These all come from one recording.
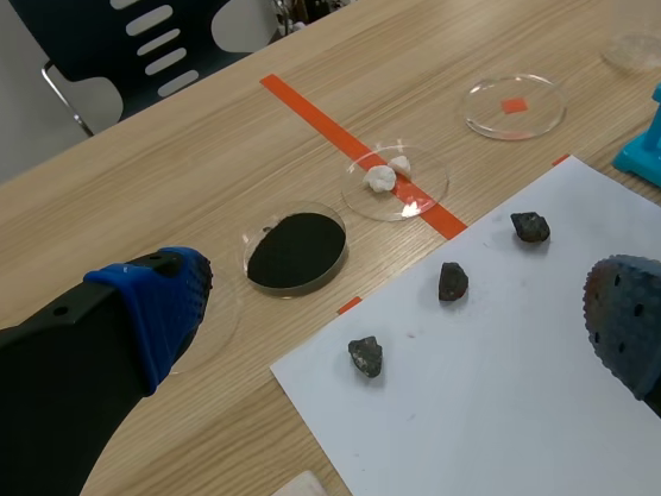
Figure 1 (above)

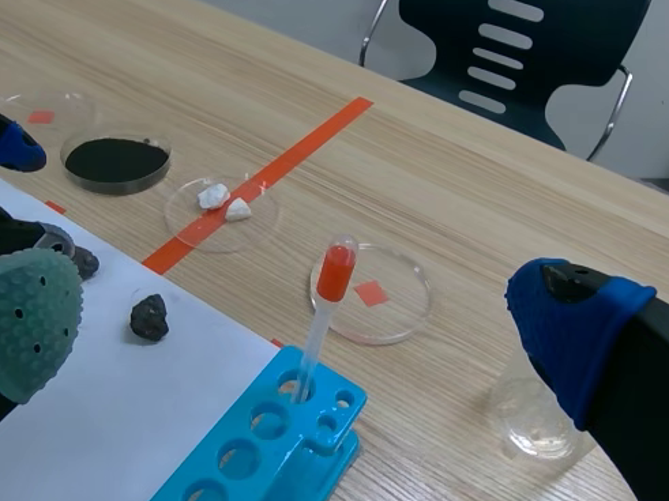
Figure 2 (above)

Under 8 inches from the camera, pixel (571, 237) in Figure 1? no
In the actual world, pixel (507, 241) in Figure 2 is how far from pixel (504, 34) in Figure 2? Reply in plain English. Straight-line distance, pixel (507, 241) in Figure 2 to pixel (504, 34) in Figure 2: 31.0 inches.
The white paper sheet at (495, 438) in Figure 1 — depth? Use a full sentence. The photo places the white paper sheet at (495, 438) in Figure 1 at a depth of 10.3 inches.
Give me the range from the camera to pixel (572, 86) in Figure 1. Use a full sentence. Pixel (572, 86) in Figure 1 has a depth from the camera of 17.4 inches.
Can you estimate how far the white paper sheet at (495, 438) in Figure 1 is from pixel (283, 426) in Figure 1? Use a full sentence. Between pixel (283, 426) in Figure 1 and the white paper sheet at (495, 438) in Figure 1, the distance is 5.0 inches.
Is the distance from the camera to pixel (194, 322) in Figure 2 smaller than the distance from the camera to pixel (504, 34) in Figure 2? yes
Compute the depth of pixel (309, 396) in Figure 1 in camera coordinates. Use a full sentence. In camera coordinates, pixel (309, 396) in Figure 1 has a depth of 11.7 inches.
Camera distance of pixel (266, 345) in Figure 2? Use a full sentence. The scene depth at pixel (266, 345) in Figure 2 is 14.0 inches.
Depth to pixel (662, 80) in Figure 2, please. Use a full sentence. The camera is separated from pixel (662, 80) in Figure 2 by 61.6 inches.
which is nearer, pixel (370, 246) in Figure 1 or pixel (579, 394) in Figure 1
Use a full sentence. Checking pixel (370, 246) in Figure 1 against pixel (579, 394) in Figure 1, the one with less depth is pixel (579, 394) in Figure 1.
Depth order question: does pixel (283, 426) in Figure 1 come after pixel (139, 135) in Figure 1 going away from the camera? no
